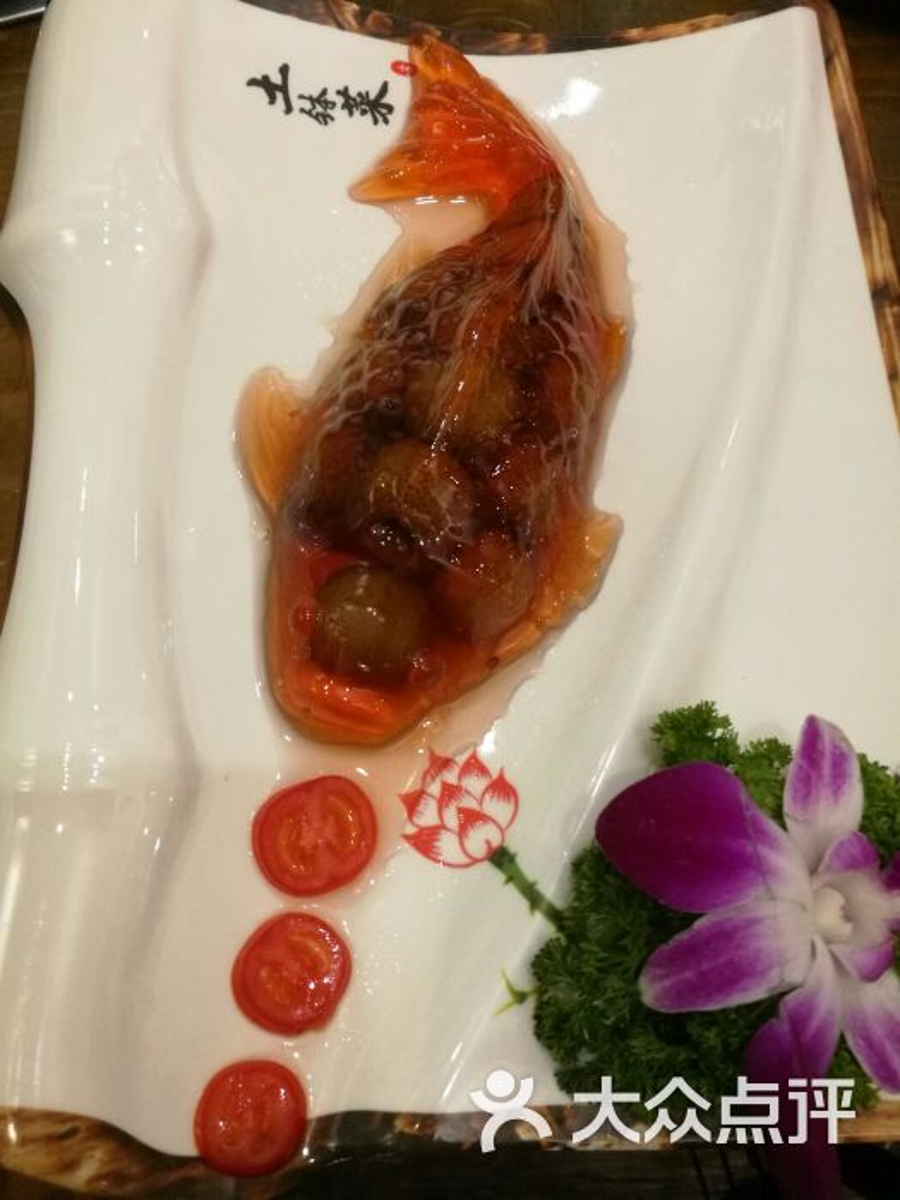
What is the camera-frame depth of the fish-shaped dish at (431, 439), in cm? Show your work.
Opposite edges: (440, 40), (391, 744)
Actual size parallel to the image plane ≈ 18.3 cm
Apparent size = √((440 - 391)² + (744 - 40)²) = 706 px
Focal length ≈ 940 px
Depth = focal length · actual size / apparent size = 940 · 18.3 / 706 = 24.4 cm
